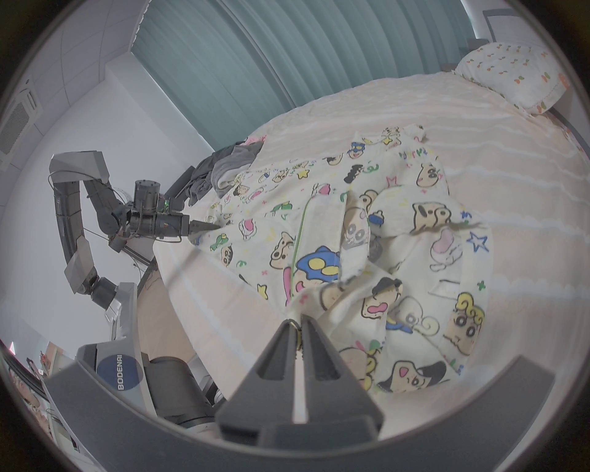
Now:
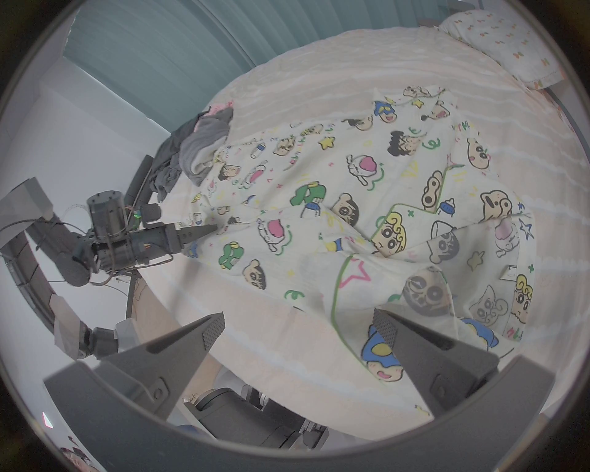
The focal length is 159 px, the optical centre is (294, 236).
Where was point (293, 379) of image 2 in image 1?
[220, 344]
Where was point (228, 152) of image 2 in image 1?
[245, 176]
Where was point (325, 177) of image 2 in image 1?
[295, 198]
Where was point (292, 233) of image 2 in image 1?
[257, 228]
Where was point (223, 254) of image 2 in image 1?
[215, 242]
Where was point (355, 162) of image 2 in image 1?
[318, 188]
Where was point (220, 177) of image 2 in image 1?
[234, 193]
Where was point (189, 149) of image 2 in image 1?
[220, 168]
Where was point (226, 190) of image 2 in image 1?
[234, 203]
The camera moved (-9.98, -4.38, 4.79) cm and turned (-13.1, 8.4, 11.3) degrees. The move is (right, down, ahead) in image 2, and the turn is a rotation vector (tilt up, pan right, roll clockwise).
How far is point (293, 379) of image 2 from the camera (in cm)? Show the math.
In image 1: (220, 344)
Lens distortion: too large to triangulate
Estimated depth ~ 14.7 cm
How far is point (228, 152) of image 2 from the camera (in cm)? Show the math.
In image 1: (245, 176)
Lens distortion: too large to triangulate
Estimated depth ~ 33.2 cm
